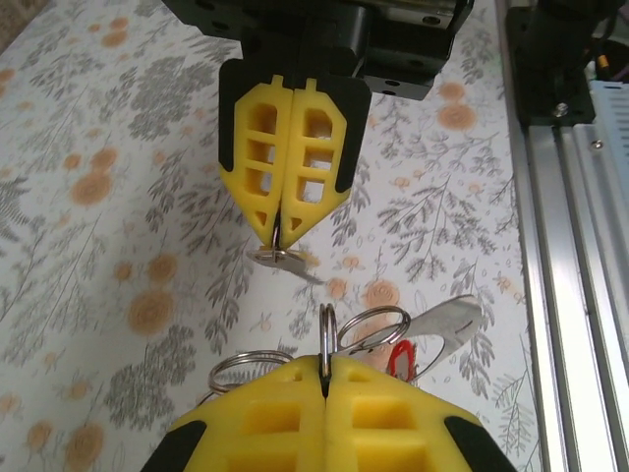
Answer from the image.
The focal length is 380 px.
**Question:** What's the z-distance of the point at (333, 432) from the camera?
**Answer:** Looks like 60 mm.

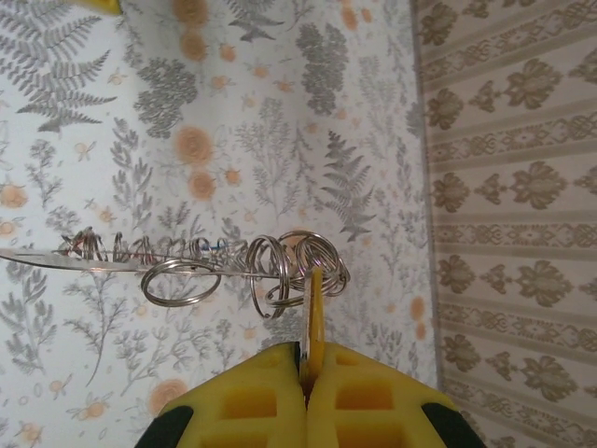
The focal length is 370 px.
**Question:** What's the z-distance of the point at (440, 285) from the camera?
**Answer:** Looks like 658 mm.

